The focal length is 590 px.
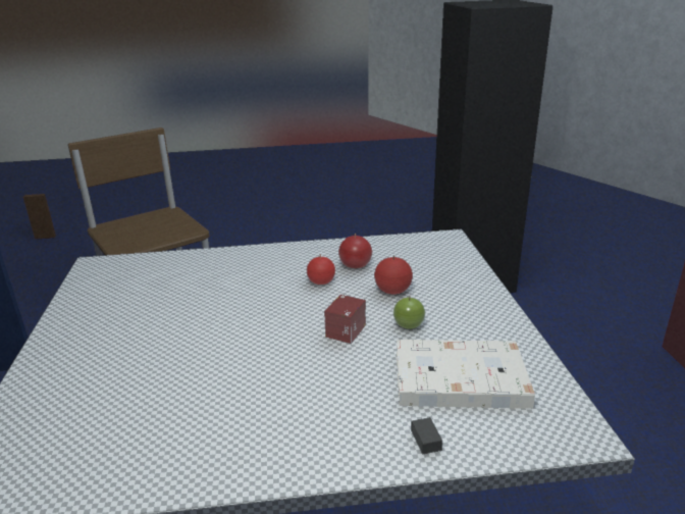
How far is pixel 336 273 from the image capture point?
4.240ft

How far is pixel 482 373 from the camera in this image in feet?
3.048

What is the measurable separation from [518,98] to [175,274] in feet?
5.902

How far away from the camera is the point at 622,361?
2.448 metres

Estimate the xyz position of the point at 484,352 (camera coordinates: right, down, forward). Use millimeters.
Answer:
(237, 159, 979)

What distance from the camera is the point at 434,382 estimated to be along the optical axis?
91.1 centimetres

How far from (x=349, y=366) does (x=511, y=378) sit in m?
0.264

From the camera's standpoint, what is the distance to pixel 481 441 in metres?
0.837

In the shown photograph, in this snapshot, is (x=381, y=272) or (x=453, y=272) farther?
(x=453, y=272)

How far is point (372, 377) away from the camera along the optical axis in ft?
3.177

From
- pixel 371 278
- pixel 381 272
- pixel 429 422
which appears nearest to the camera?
pixel 429 422

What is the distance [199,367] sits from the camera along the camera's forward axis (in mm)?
1002

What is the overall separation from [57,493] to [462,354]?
62.8 cm

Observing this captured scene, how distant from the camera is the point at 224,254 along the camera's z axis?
4.564 ft

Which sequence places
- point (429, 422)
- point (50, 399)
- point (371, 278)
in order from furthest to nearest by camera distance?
1. point (371, 278)
2. point (50, 399)
3. point (429, 422)

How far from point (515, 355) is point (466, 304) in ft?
0.695

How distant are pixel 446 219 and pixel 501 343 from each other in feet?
6.355

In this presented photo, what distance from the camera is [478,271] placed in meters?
1.286

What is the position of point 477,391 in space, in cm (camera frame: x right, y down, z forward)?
(20.5, 20.4, 89.2)

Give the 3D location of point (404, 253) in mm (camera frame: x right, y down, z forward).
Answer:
(145, -8, 1374)

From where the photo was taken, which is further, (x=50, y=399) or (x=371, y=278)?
(x=371, y=278)

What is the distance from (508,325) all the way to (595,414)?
0.251 meters
